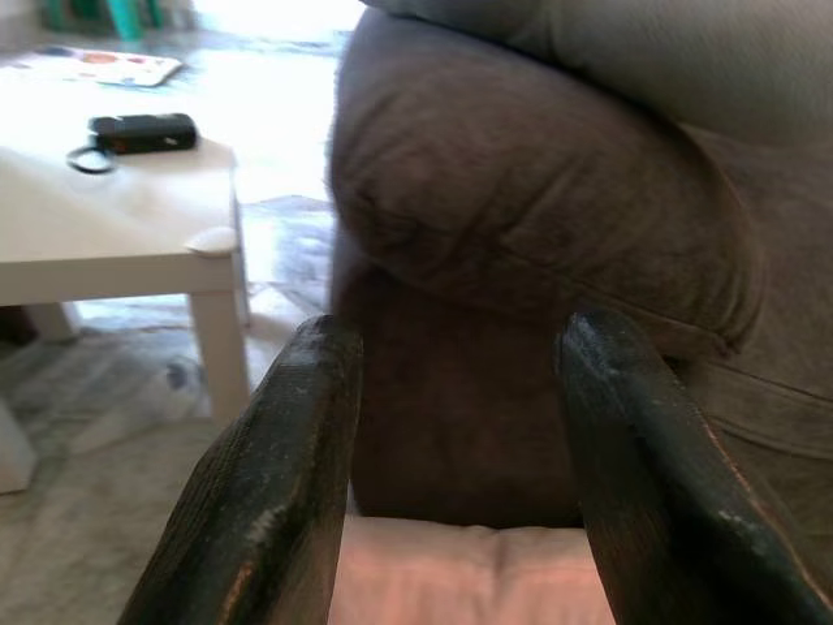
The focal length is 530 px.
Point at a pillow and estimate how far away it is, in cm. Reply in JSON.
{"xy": [516, 192], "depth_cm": 22.8}
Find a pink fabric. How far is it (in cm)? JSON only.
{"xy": [406, 572], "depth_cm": 33.1}
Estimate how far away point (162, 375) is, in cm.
84.1
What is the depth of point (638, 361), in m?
0.077
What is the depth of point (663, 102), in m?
0.253
